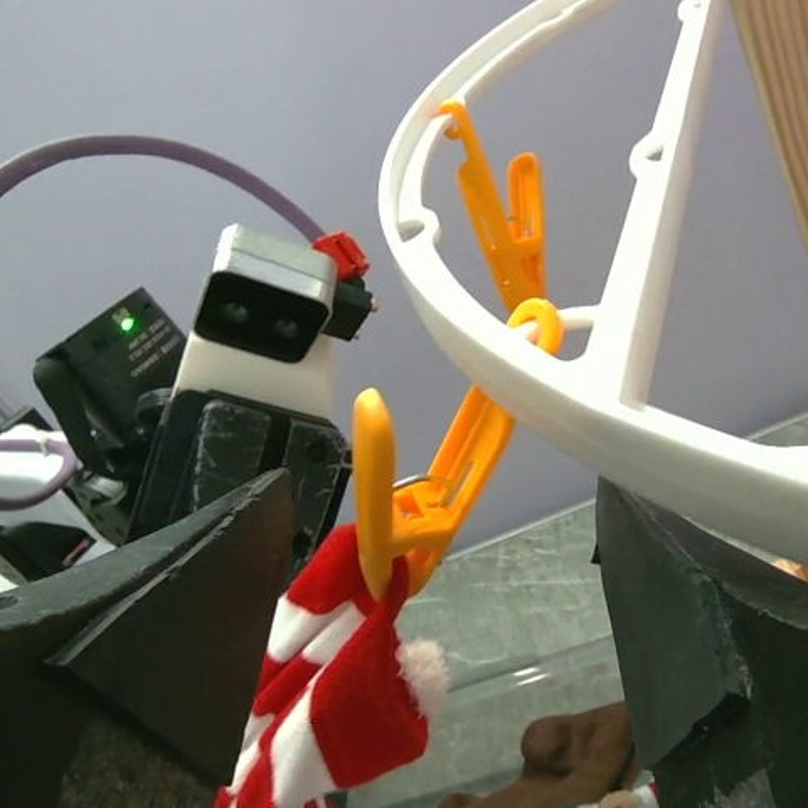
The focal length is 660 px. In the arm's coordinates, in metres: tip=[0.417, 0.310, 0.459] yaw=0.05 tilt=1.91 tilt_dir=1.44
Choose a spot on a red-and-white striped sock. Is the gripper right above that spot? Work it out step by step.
Red-and-white striped sock: pixel (349, 697)
Spot straight below the gripper: (448, 492)
Offset right in the picture: about -0.040 m
Offset up in the picture: about -0.022 m
Picture right, in the arm's axes = (cos(yaw), sin(yaw)) = (cos(0.05), sin(0.05)) = (0.999, 0.050)
Picture up, in the arm's axes = (-sin(yaw), cos(yaw)) = (-0.050, 0.999)
Move = offset right * picture right + offset up * picture up = -0.040 * (0.999, 0.050) + (-0.022) * (-0.050, 0.999) = (-0.039, -0.024) m
Goal = tip + move = (0.417, 0.310) + (-0.039, -0.024) = (0.378, 0.286) m
Distance to move = sqrt((-0.039)^2 + (-0.024)^2) = 0.046 m
Lined up (within 0.02 m)? 0.046 >= 0.02, so no
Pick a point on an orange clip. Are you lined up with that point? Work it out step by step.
Orange clip: pixel (510, 239)
Spot straight below the gripper: (448, 492)
Offset right in the picture: about 0.029 m
Offset up in the picture: about 0.108 m
Picture right, in the arm's axes = (cos(yaw), sin(yaw)) = (cos(0.05), sin(0.05)) = (0.999, 0.050)
Picture up, in the arm's axes = (-sin(yaw), cos(yaw)) = (-0.050, 0.999)
Move = offset right * picture right + offset up * picture up = 0.029 * (0.999, 0.050) + 0.108 * (-0.050, 0.999) = (0.024, 0.109) m
Goal = tip + move = (0.417, 0.310) + (0.024, 0.109) = (0.441, 0.419) m
Distance to move = sqrt(0.024^2 + 0.109^2) = 0.112 m
Lined up (within 0.02 m)? 0.112 >= 0.02, so no
